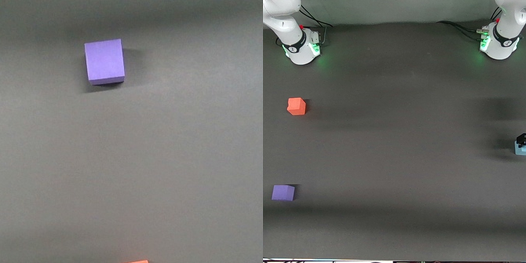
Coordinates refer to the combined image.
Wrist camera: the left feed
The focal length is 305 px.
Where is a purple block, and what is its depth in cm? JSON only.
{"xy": [104, 61], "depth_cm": 51.2}
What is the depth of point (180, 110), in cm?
57.1
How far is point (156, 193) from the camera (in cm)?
59.7
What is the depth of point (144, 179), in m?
0.59
